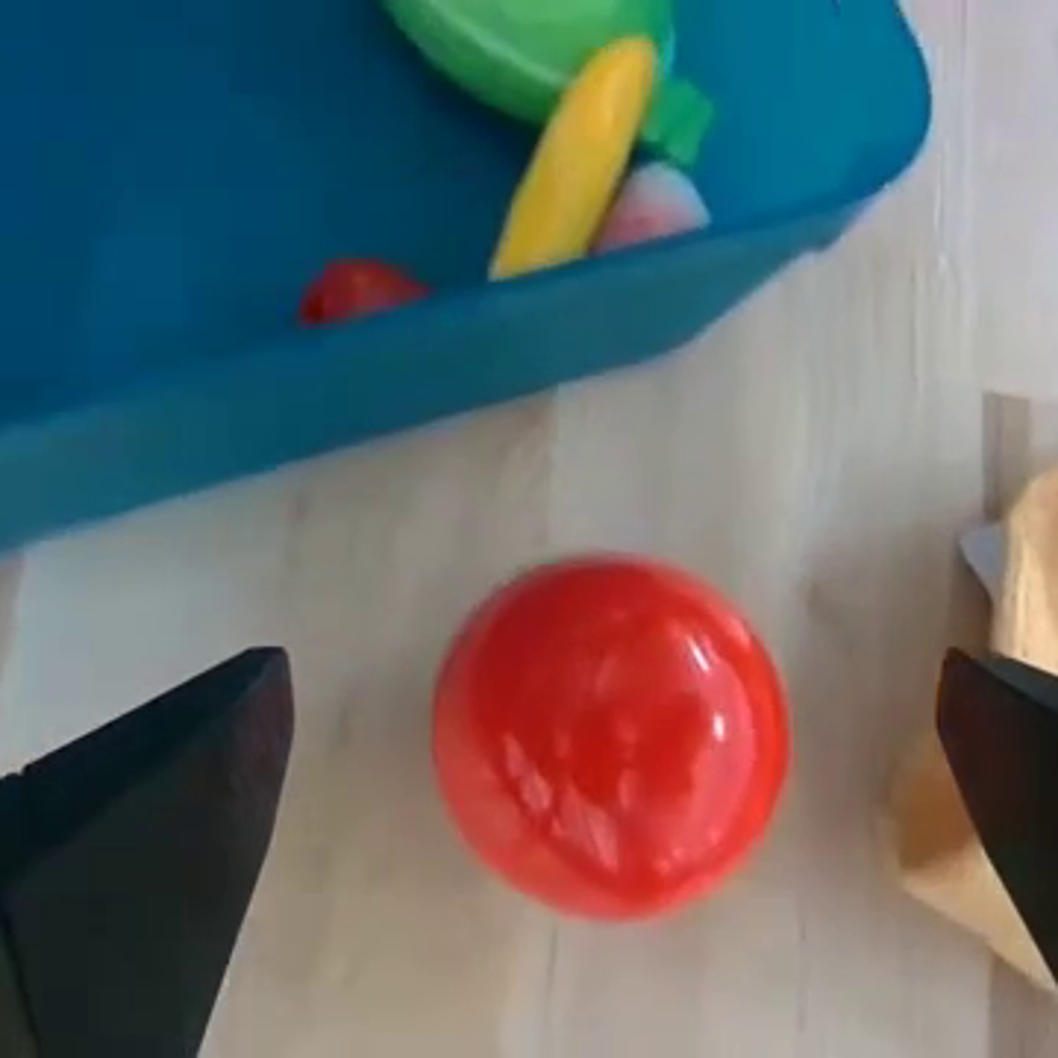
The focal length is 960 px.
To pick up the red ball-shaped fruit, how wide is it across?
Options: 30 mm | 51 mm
51 mm
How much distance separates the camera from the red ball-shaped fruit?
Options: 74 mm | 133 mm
133 mm
